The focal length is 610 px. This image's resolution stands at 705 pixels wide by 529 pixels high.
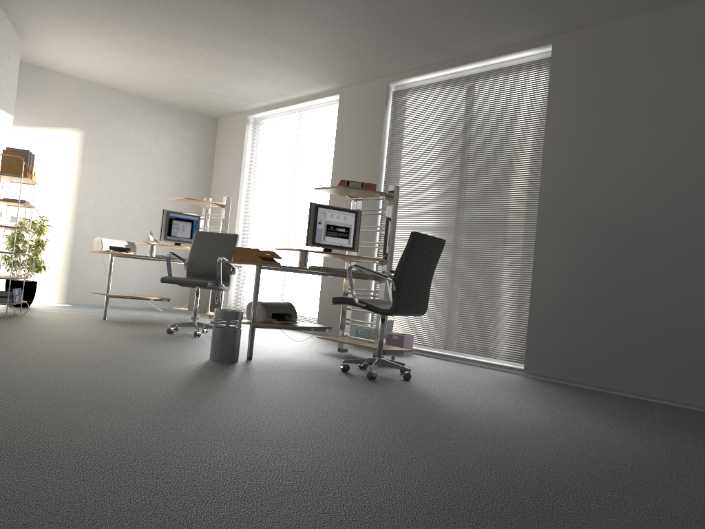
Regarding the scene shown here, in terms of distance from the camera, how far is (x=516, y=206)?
5588 mm

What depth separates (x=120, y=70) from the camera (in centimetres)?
754

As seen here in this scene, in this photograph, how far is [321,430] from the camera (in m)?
2.66

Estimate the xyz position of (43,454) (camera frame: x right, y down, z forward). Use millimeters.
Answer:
(-1005, 616, 1983)

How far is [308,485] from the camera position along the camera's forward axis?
1.93 m

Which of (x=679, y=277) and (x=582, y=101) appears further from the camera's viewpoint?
(x=582, y=101)

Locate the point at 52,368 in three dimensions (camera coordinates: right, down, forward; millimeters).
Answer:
(-1711, 595, 3483)

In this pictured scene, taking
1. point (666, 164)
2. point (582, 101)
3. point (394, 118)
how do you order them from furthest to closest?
point (394, 118), point (582, 101), point (666, 164)

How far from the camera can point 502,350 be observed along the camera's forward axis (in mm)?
5555

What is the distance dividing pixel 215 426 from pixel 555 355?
3416 mm

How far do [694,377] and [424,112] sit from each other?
3.64 m

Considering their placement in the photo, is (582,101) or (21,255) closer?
(582,101)

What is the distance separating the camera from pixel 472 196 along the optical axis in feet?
19.5

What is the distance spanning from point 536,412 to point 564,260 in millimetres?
1928

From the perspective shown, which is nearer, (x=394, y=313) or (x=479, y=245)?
(x=394, y=313)

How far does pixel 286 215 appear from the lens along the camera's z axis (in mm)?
8083

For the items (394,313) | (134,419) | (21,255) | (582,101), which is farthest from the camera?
(21,255)

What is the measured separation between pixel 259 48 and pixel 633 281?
4270 millimetres

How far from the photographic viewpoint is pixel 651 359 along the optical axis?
4554 millimetres

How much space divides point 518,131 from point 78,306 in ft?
19.7

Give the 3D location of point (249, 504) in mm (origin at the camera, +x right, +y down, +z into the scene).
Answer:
(-290, 677, 1722)

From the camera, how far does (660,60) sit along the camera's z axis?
4.71m

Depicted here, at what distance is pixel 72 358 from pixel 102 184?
4.96 meters
